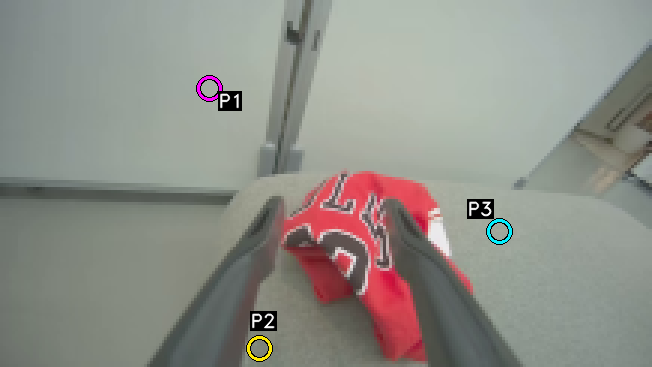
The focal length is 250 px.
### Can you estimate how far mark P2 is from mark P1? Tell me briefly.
Estimated: 20.5 inches.

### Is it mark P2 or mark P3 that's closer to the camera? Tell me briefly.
mark P2

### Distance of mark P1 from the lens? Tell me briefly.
About 20.9 inches.

